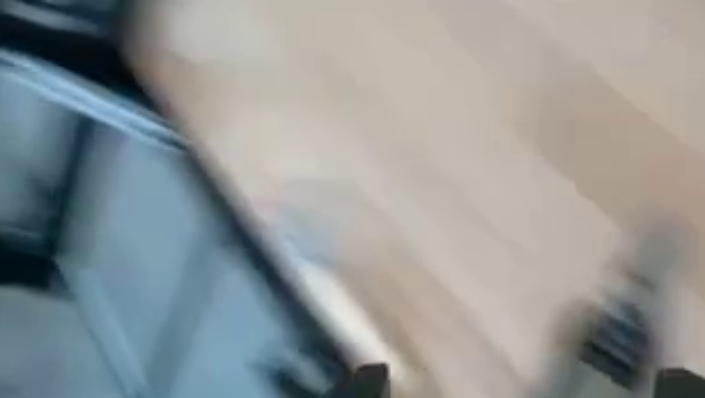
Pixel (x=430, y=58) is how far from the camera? Approximately 42.7cm.
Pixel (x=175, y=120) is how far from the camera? Approximately 65.9cm.
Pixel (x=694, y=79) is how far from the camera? Approximately 30.3cm.
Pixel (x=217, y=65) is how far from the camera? Approximately 61.0cm.
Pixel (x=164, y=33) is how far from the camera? Approximately 67.8cm.
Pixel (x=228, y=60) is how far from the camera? Approximately 59.5cm.
